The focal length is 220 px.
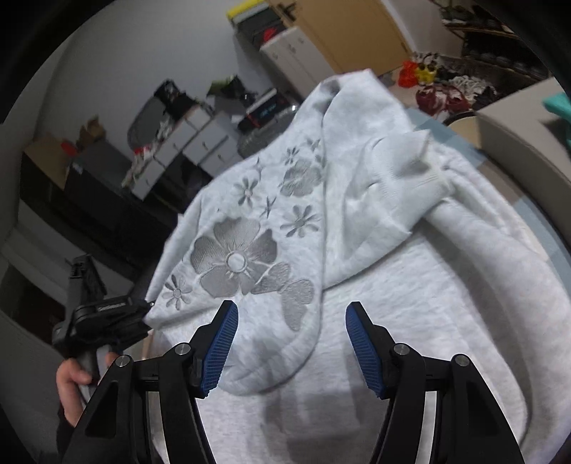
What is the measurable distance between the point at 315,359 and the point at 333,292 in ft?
0.204

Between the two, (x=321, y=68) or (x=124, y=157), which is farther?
(x=124, y=157)

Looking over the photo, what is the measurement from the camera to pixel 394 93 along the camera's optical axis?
1109 mm

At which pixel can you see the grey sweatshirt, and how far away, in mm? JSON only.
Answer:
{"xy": [410, 293], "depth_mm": 150}

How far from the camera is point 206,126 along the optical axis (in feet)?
4.079

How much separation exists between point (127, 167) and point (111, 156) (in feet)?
0.713

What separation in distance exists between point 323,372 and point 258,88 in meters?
1.893

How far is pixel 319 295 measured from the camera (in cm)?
18.7

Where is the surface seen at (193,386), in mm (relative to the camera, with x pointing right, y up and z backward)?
(-35, -50, -61)

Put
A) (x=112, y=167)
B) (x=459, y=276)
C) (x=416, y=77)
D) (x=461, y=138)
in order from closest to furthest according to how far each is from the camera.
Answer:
1. (x=459, y=276)
2. (x=461, y=138)
3. (x=416, y=77)
4. (x=112, y=167)

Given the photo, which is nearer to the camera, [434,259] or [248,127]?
[434,259]

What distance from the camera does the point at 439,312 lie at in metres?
0.127

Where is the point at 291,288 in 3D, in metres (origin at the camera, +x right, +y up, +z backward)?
(0.001, -0.038, -0.194)

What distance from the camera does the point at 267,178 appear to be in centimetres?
26.7

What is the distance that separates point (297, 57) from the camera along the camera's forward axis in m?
0.933

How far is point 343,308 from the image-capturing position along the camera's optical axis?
18.1cm

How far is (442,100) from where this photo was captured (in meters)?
0.653

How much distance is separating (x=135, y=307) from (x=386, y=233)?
0.265 metres
